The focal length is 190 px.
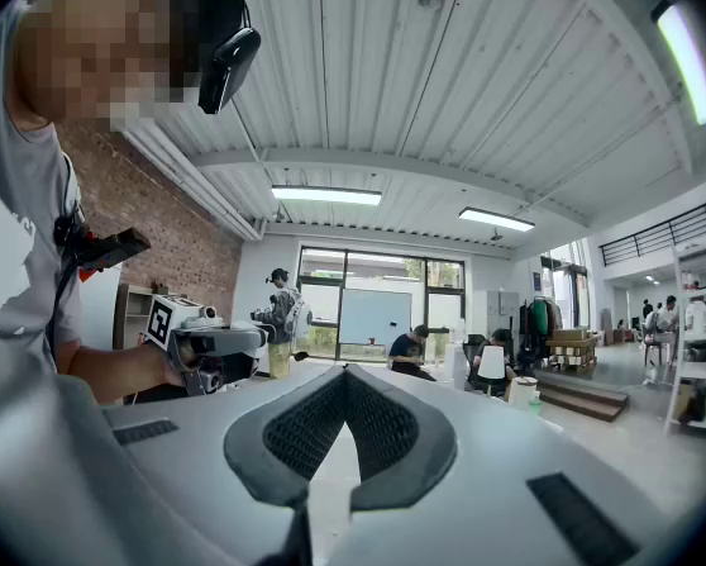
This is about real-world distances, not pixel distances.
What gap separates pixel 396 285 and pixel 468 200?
2067mm

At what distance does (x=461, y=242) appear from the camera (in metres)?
3.66

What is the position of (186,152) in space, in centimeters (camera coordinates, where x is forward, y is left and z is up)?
(149.4, 193.8, 150.4)

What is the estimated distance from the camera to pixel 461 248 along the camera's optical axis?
3643 millimetres

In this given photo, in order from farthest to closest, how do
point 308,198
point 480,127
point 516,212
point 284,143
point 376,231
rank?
point 376,231 → point 516,212 → point 308,198 → point 284,143 → point 480,127

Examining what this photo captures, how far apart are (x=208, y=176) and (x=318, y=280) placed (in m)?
2.57

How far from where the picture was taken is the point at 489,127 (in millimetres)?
1167

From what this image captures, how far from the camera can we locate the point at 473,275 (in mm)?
3703

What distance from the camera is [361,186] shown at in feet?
7.45

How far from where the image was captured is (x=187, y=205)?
1.86 metres

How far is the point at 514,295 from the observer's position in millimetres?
3191

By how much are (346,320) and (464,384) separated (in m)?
2.40

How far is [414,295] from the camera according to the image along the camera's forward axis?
3.84 m

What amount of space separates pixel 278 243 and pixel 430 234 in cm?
298.2

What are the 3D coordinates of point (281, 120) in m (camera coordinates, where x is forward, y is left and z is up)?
(1.312, 0.628, 1.441)

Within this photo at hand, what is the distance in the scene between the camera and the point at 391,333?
3.11 meters

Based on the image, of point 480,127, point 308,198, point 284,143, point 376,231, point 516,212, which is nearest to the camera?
point 480,127

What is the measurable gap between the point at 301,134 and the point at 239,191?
4.864 ft

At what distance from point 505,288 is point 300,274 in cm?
449.2

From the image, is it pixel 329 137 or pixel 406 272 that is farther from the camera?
pixel 406 272

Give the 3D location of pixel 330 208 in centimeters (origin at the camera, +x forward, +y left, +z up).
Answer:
(286.8, 34.5, 117.6)

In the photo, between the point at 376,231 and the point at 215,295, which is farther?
the point at 376,231

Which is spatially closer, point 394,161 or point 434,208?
point 394,161
